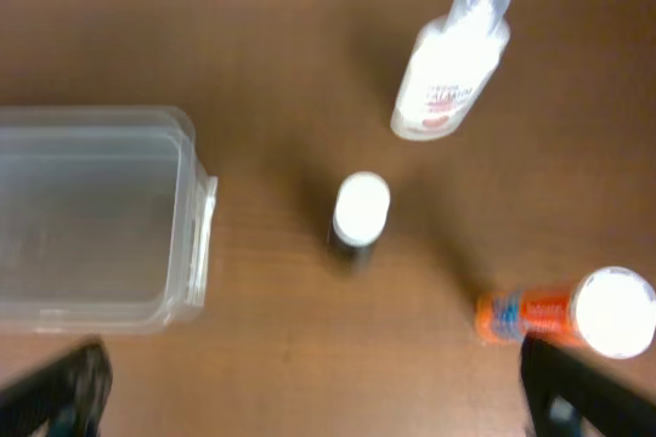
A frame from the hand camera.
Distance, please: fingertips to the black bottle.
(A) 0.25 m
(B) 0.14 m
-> B
